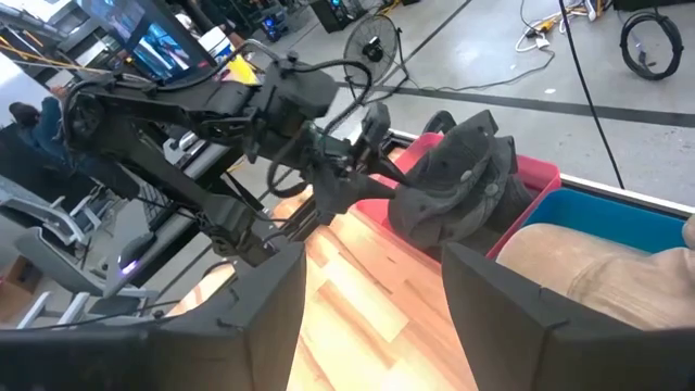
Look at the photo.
Operator: How far sideways must you move the gripper to be aligned with the beige cloth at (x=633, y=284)? In centimetres, please. Use signs: + is left.
Robot: -23.0
Operator: What's the remaining forward stroke to the red tray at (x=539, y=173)? In centimetres, please.
Robot: 32.5
Operator: In the wrist-mounted camera's picture, how far above or below the tool's aim does the beige cloth appear? In centimetres, please. Use signs: + is down.
Robot: 11.3
Operator: How far ahead of the fingertips is the beige cloth, measured along the gripper's pointing direction? In centimetres, please.
Robot: 15.1
Operator: For the red tray, what's the left/right correction for the gripper? In centimetres, please. Use signs: + is left.
Robot: -23.2
